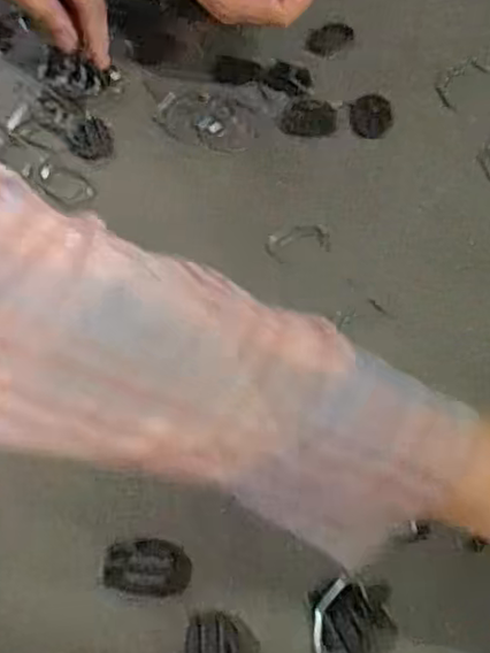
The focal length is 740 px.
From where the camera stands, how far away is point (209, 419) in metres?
0.219

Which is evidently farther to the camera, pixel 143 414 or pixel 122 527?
pixel 122 527

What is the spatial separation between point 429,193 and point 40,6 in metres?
0.282

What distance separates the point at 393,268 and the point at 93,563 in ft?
0.722

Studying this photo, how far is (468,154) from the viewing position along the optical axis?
0.446m

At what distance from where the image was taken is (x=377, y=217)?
1.432 ft

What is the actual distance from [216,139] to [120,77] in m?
0.090

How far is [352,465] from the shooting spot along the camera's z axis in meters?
0.231

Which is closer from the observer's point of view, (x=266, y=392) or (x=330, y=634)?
(x=266, y=392)

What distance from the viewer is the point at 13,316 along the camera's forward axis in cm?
20.0

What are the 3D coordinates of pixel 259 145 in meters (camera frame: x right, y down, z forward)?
(0.009, -0.118, 0.475)

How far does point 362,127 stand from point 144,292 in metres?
0.299

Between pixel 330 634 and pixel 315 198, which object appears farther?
pixel 315 198

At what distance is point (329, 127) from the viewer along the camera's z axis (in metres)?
0.471

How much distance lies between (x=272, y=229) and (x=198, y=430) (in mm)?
241

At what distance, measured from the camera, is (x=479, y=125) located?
17.89 inches

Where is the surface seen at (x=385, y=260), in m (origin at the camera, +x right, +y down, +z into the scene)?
(0.082, -0.039, 0.421)

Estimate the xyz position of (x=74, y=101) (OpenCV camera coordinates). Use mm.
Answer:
(-118, -157, 518)

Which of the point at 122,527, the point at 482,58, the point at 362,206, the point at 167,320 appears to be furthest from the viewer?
the point at 482,58

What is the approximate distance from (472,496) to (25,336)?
0.144 m

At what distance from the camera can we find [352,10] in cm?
52.1

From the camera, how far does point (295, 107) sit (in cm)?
48.0

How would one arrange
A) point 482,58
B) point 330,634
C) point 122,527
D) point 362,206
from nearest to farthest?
1. point 330,634
2. point 122,527
3. point 362,206
4. point 482,58
